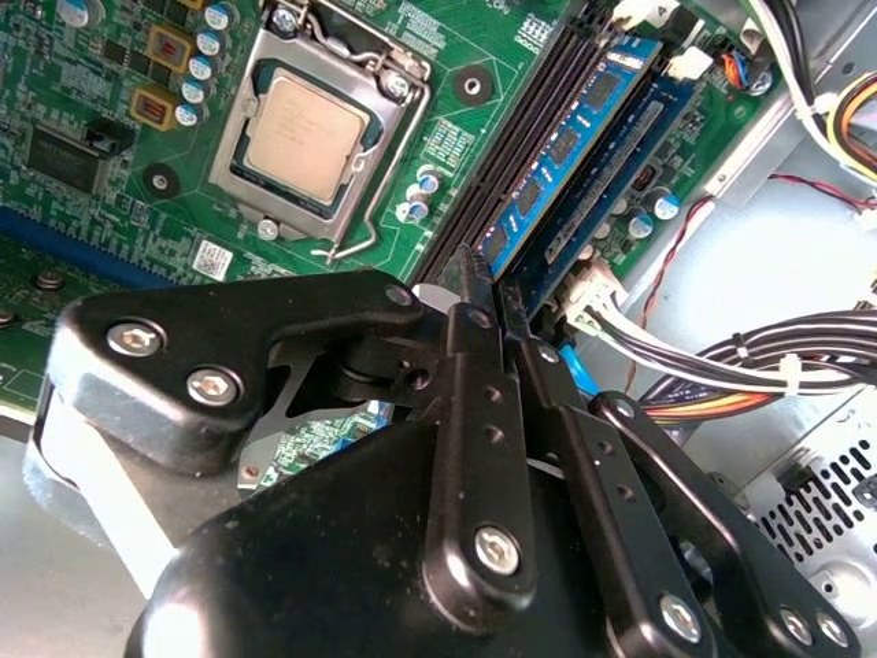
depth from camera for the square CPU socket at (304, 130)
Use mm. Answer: 163
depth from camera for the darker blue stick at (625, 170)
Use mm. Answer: 148
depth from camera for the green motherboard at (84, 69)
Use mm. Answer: 158
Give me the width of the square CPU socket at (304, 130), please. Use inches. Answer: 1.2
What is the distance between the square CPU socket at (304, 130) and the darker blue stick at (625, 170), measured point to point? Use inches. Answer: 3.7
